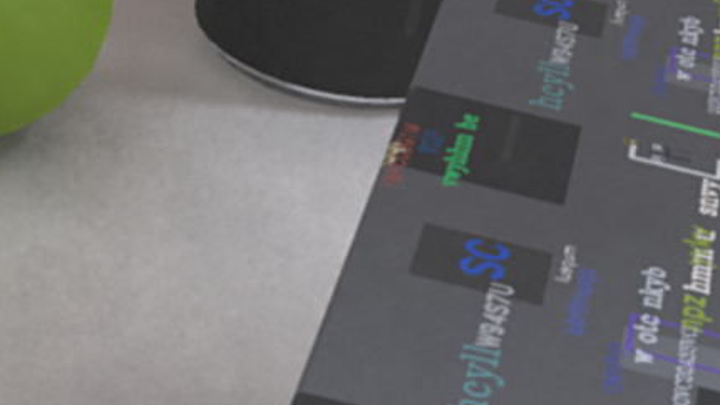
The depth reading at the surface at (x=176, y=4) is 0.554 m.
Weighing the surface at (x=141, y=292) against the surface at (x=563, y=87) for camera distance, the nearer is the surface at (x=563, y=87).
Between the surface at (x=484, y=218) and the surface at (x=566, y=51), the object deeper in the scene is the surface at (x=566, y=51).
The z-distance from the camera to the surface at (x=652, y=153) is 0.314 m.
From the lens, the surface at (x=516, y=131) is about 0.313 m away.
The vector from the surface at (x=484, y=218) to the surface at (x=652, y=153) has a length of 0.034 m.
